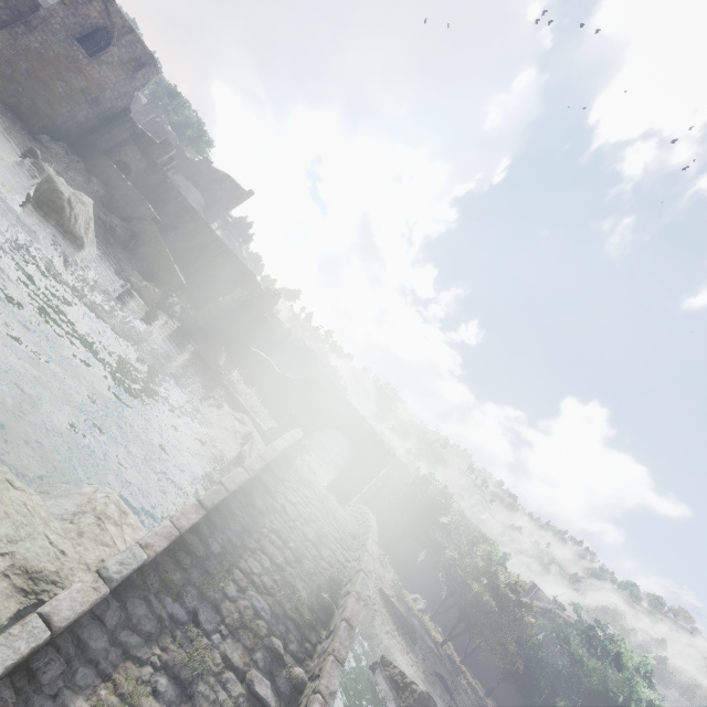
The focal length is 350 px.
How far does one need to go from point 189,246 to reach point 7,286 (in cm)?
2738

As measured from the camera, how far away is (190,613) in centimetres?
576

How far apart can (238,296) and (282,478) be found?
21488 mm

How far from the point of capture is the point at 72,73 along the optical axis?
89.8 feet

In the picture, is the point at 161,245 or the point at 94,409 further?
the point at 161,245

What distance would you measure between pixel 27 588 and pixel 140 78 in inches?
1528

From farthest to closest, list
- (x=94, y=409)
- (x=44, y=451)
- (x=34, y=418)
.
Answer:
(x=94, y=409), (x=34, y=418), (x=44, y=451)

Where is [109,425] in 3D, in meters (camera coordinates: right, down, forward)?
(-8.86, 2.63, 12.85)

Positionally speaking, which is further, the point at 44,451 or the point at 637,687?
the point at 637,687

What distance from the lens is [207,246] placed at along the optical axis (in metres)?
39.2

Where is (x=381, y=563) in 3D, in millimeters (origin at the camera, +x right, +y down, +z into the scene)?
(2367, 17683, 29703)

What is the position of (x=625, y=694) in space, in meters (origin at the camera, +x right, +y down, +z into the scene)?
(20.38, 25.50, 26.45)

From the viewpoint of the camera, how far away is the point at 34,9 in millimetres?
27109

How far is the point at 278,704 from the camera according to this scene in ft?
19.1

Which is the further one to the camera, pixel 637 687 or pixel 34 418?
pixel 637 687

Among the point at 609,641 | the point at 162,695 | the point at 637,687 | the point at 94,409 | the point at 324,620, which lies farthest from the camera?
the point at 609,641

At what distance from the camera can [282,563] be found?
775 cm

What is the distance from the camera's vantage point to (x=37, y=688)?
151 inches

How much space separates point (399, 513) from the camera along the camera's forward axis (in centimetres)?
3338

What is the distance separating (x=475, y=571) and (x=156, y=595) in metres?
29.0

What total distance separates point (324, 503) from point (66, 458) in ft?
23.3

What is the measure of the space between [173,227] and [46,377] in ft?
109

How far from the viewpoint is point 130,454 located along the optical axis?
12.7 meters
